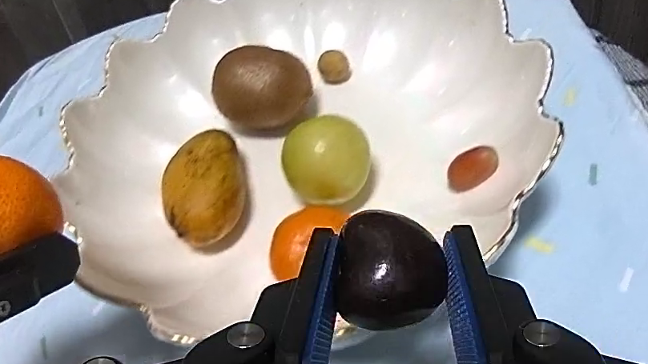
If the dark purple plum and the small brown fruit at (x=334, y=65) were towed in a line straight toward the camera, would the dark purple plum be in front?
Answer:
Yes
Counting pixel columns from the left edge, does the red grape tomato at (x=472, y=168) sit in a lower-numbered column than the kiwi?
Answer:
No
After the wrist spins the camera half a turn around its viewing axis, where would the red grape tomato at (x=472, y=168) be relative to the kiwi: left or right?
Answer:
Left
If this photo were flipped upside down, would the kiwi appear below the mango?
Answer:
Yes
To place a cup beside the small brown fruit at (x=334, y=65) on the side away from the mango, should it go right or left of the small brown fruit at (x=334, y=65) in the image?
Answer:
Right
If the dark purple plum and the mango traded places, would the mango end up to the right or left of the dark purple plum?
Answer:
Right
